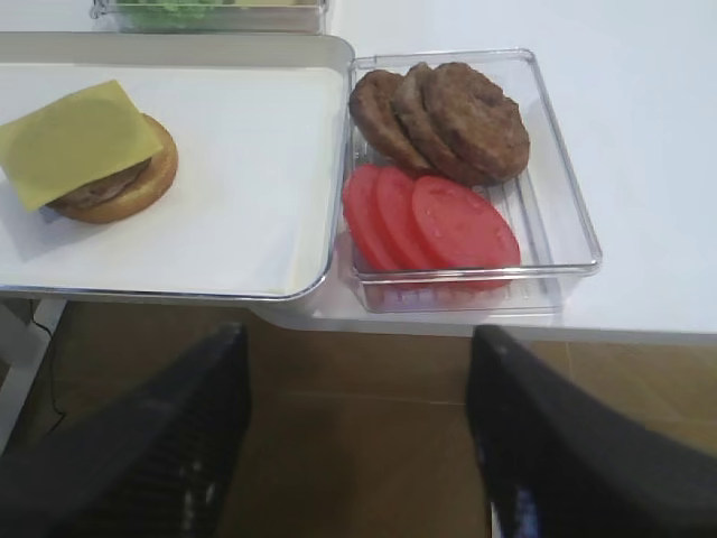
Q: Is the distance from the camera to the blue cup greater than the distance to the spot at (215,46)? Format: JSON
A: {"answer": null}
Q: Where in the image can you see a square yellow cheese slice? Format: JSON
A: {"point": [75, 139]}
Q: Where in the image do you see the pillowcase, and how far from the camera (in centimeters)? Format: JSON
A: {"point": null, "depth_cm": null}
